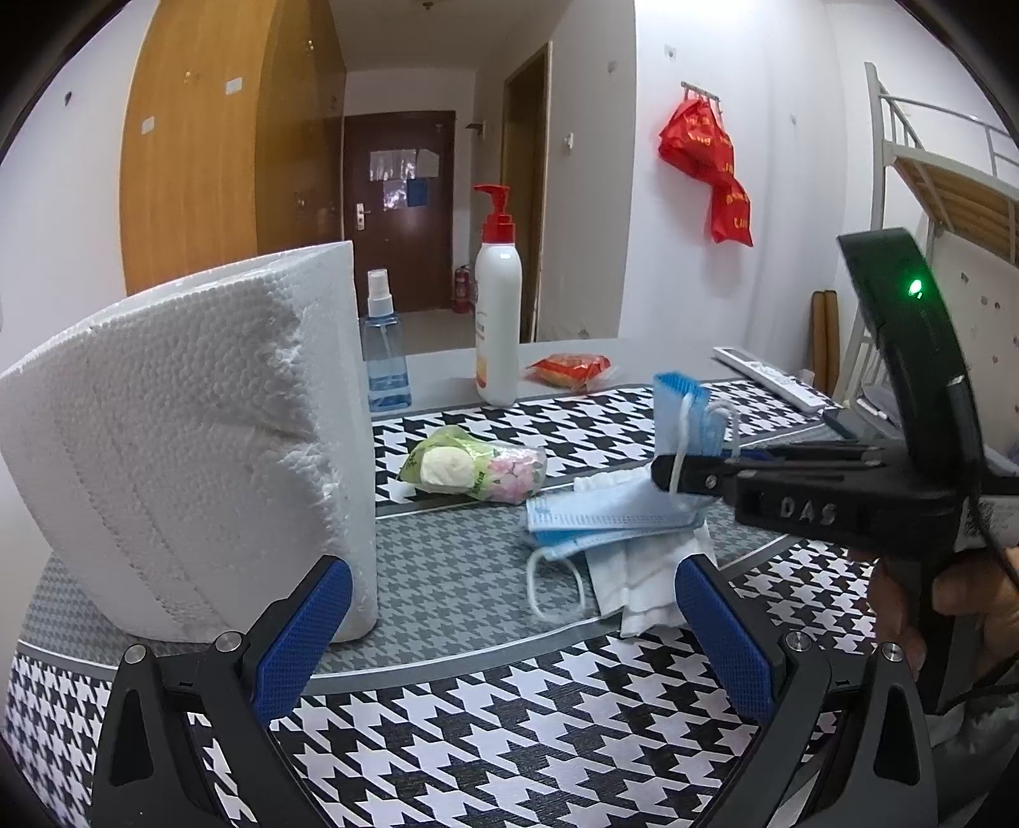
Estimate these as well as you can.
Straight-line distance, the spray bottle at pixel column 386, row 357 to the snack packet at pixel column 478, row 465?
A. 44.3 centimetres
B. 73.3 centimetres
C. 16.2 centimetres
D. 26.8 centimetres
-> C.
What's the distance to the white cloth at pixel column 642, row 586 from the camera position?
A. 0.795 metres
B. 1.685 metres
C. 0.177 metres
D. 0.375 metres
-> C.
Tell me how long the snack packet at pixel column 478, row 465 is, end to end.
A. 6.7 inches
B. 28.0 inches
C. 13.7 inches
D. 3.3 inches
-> D.
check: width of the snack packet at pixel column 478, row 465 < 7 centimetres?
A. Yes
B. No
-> A.
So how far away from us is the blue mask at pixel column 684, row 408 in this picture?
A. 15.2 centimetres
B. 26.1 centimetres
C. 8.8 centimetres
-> A.
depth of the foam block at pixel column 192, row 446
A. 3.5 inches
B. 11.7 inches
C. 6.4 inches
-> A.
